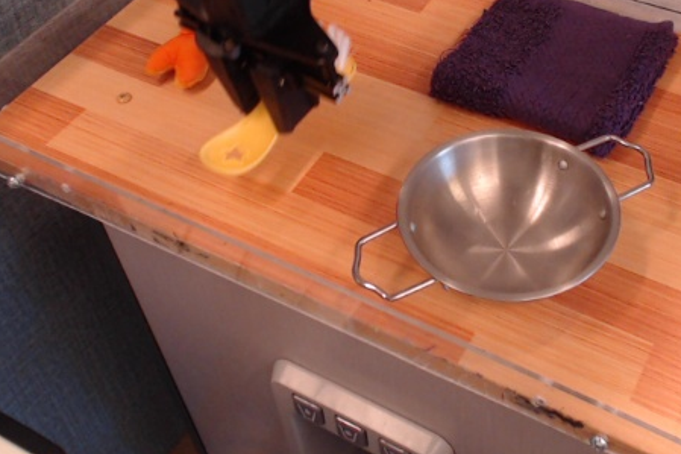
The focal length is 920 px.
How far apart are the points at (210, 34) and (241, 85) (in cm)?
3.3
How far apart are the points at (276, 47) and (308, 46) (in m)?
0.014
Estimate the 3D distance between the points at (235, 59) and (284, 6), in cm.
4.5
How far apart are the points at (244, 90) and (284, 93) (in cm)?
4.4
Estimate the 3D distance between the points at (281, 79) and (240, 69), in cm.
4.1
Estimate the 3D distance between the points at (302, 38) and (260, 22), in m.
0.021
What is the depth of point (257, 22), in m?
0.404
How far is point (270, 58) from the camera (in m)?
0.416
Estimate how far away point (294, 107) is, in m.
0.448
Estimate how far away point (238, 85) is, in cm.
45.1
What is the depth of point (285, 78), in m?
0.418
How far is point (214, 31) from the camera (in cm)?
43.1
